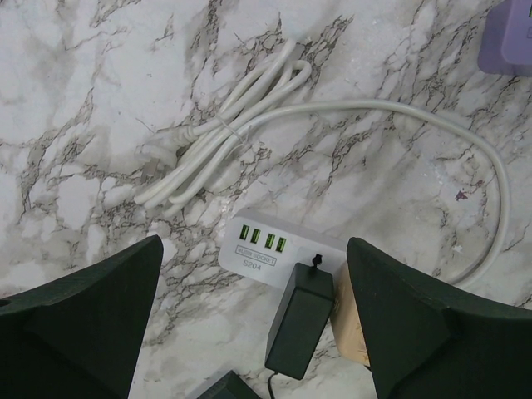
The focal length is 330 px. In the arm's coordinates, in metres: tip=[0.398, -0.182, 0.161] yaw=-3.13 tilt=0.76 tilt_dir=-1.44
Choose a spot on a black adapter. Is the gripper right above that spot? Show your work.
Black adapter: at (307, 302)
Where the gripper would land: (279, 205)
Offset right in the image ≈ 0.026 m
Offset up in the image ≈ -0.058 m
Image right, in the arm's axes = (cos(yaw), sin(yaw)) = (cos(-3.13), sin(-3.13)) = (-1.000, -0.012)
Image up, in the arm's axes = (-sin(yaw), cos(yaw)) = (0.012, -1.000)
Move = offset right · image right + offset up · image up = 0.026 · (-1.000, -0.012) + (-0.058) · (0.012, -1.000) = (-0.027, 0.058) m
Target = tip + move = (0.398, -0.182) + (-0.027, 0.058) = (0.371, -0.124) m
Length of the move = √((-0.027)² + 0.058²) = 0.064 m
Lined up (within 0.02 m)? 0.064 ≥ 0.02, so no
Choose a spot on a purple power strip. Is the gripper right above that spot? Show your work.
Purple power strip: at (504, 54)
Where the gripper would land: (279, 205)
Offset right in the image ≈ 0.160 m
Offset up in the image ≈ 0.111 m
Image right, in the arm's axes = (cos(yaw), sin(yaw)) = (cos(-3.13), sin(-3.13)) = (-1.000, -0.012)
Image up, in the arm's axes = (-sin(yaw), cos(yaw)) = (0.012, -1.000)
Move = offset right · image right + offset up · image up = 0.160 · (-1.000, -0.012) + 0.111 · (0.012, -1.000) = (-0.159, -0.113) m
Target = tip + move = (0.398, -0.182) + (-0.159, -0.113) = (0.239, -0.295) m
Length of the move = √((-0.159)² + (-0.113)²) = 0.195 m
Lined up (within 0.02 m)? 0.195 ≥ 0.02, so no
